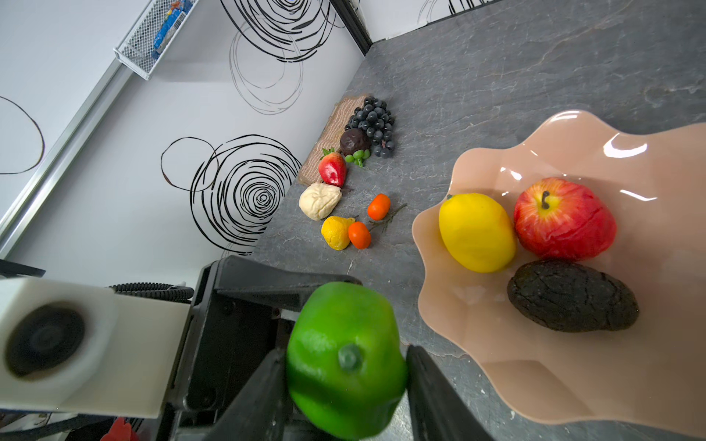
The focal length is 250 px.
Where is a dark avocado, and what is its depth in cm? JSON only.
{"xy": [571, 295], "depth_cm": 19.0}
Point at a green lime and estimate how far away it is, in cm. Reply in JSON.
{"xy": [343, 362], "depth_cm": 7.5}
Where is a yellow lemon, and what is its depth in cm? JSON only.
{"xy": [477, 232], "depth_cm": 23.6}
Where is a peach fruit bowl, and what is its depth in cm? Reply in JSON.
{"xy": [573, 382], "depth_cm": 18.5}
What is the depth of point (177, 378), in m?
0.120
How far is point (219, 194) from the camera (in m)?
0.635
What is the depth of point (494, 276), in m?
0.269
